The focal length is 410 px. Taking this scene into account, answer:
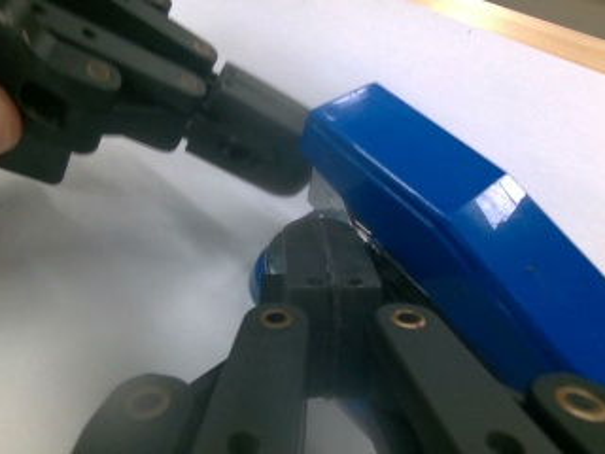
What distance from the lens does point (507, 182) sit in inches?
3.35

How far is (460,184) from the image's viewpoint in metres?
0.083

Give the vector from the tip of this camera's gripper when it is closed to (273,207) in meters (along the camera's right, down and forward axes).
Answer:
(-0.014, -0.014, 0.043)

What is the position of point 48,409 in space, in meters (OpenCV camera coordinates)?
(-0.068, 0.049, 0.106)

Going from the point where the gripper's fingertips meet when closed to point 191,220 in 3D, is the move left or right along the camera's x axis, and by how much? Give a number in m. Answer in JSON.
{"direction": "left", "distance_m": 0.043}

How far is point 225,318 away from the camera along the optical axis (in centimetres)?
12.6

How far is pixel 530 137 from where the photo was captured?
19.1cm

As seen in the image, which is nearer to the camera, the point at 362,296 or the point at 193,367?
the point at 362,296

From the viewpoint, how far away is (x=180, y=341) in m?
0.120

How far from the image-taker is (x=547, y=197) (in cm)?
16.6

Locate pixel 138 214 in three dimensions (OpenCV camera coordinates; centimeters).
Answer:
(-6.2, -0.5, 15.1)

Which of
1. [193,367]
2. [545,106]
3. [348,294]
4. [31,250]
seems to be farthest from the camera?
[545,106]

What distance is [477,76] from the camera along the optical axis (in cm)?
22.4

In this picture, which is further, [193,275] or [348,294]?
[193,275]

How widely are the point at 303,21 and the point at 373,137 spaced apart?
0.207 meters

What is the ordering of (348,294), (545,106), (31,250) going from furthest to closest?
(545,106)
(31,250)
(348,294)

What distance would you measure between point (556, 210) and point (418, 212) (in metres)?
0.115

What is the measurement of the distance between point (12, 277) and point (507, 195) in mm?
148

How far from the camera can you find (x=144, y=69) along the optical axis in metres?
0.091

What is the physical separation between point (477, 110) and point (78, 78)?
0.182 meters

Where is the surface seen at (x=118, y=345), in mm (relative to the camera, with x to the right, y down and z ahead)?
(-54, 35, 118)

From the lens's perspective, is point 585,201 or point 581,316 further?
point 585,201

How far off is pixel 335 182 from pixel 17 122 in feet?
0.219

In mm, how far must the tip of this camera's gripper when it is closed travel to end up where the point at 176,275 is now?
50

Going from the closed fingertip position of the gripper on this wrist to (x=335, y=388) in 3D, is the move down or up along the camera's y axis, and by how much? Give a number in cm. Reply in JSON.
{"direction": "down", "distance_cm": 2.3}

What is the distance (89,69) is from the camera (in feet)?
0.263

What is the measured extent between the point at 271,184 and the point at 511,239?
0.066 metres
